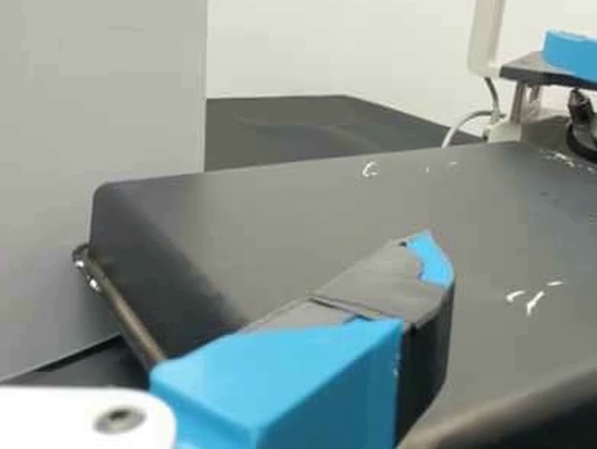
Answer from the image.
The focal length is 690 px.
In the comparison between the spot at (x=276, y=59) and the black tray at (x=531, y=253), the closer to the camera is the black tray at (x=531, y=253).
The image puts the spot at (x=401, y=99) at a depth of 124 cm.
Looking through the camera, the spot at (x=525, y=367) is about 25 cm away.
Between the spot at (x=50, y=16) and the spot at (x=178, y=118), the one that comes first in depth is the spot at (x=50, y=16).
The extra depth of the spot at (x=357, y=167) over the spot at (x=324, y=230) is 11 cm.
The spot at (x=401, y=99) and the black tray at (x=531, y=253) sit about 92 cm from each other.
